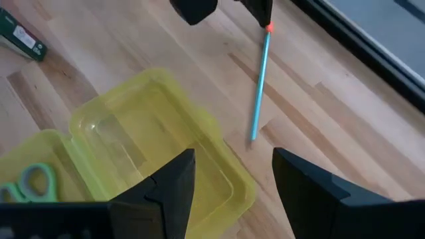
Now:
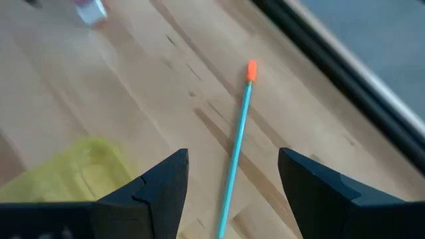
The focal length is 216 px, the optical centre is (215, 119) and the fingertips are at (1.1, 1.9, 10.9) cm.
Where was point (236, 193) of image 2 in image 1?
[262, 110]
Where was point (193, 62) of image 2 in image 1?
[223, 20]
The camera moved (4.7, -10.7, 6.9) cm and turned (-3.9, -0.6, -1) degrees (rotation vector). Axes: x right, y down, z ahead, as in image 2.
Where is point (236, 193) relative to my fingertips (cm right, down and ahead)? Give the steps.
Same point in image 1: (262, 110)
Lens distortion: small
Without the rotation = (262, 110) rotated by (3.9, 0.6, 1) degrees = (265, 96)
Parallax in y = 96 − 193 = -97 px
Pixels from centre = 96 − 119 = -23 px
Depth = (focal length × move down − pixels from centre × move ahead) / parallax = (216 × (-10.7) − (-23) × 6.9) / (-97) = (-2311.2 − (-158.7)) / (-97) = -2152.5 / (-97) = 22.2 cm
Right of the camera = (x − centre x) × depth / focal length = (236 − 215) × 22.2 / 216 = 2.2 cm
Down from the camera = (y − centre y) × depth / focal length = (193 − 119) × 22.2 / 216 = 7.6 cm
From the fingertips = (right, down, depth) − fingertips = (2.2, 7.6, 22.2) − (1.1, 1.9, 10.9) = (1.1, 5.7, 11.3) cm
Is that point where the fingertips would close? no
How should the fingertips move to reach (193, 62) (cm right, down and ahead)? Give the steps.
Same point in image 1: (223, 20)
Lens distortion: small
Without the rotation = (223, 20) rotated by (3.9, 0.6, 1) degrees = (228, 2)
Parallax in y = 2 − 62 = -60 px
Pixels from centre = 2 − 119 = -117 px
Depth = (focal length × move down − pixels from centre × move ahead) / parallax = (216 × (-10.7) − (-117) × 6.9) / (-60) = (-2311.2 − (-807.3)) / (-60) = -1503.9 / (-60) = 25.1 cm
Right of the camera = (x − centre x) × depth / focal length = (193 − 215) × 25.1 / 216 = -2.6 cm
Down from the camera = (y − centre y) × depth / focal length = (62 − 119) × 25.1 / 216 = -6.6 cm
From the fingertips = (right, down, depth) − fingertips = (-2.6, -6.6, 25.1) − (1.1, 1.9, 10.9) = (-3.7, -8.5, 14.2) cm
Is that point where the fingertips would close? no
